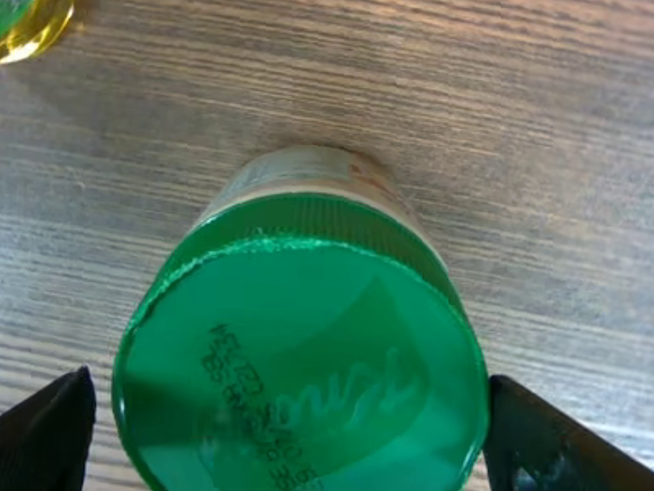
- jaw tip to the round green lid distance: 0.02 m
